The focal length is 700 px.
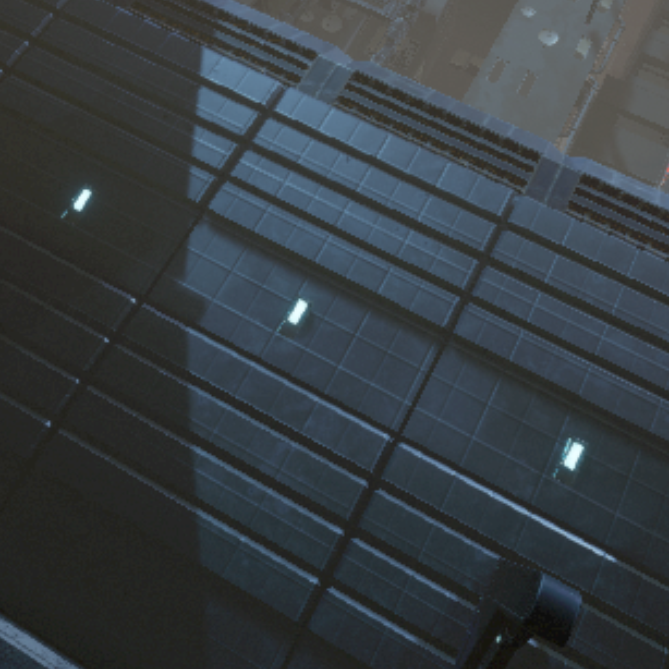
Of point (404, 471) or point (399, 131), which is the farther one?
point (399, 131)

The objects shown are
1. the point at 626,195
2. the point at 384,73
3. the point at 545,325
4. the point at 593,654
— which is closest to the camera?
the point at 593,654

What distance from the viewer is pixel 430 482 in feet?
44.8

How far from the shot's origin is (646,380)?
13873 mm

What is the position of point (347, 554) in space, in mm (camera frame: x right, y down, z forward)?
(299, 3891, 13464)

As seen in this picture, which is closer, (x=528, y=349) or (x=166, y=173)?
(x=528, y=349)

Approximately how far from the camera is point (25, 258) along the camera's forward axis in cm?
1514

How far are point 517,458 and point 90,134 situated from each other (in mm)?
11647

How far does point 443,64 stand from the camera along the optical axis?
35.1 metres

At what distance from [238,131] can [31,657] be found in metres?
10.6

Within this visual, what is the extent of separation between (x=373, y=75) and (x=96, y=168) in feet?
22.6

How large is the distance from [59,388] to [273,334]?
427cm

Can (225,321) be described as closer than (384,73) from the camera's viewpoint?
Yes

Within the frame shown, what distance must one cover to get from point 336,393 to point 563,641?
6.24 metres

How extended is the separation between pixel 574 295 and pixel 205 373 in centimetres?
772

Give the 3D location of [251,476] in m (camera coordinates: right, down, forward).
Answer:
(-1.53, 2.60, 14.08)

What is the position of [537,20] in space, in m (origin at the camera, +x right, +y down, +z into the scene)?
(9.55, -14.77, 30.39)

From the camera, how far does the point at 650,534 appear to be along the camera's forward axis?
13435mm

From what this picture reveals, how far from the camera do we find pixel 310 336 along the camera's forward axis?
14.7 m

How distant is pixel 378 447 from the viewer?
13.9m

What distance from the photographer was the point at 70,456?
14138mm

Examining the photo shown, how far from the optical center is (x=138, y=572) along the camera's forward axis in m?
13.8

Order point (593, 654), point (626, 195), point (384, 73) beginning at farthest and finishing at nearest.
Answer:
point (384, 73) → point (626, 195) → point (593, 654)
